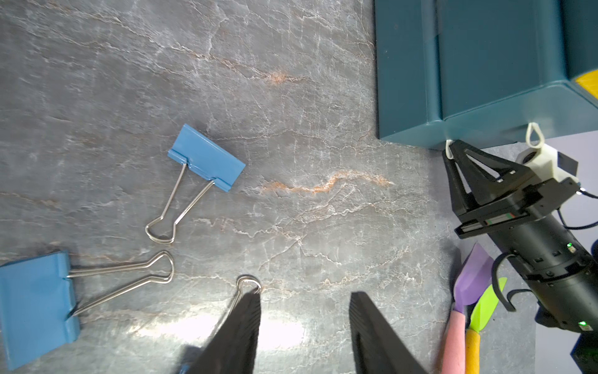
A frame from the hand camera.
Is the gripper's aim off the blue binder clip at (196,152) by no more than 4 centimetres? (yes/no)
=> no
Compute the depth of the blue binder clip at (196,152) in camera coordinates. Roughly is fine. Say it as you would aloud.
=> sixteen centimetres
